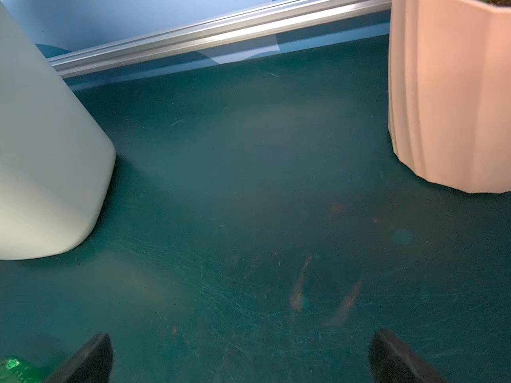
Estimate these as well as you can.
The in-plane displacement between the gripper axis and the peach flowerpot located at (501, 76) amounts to 7 inches to the right and 3 inches up.
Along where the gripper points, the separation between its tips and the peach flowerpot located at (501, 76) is 4 inches.
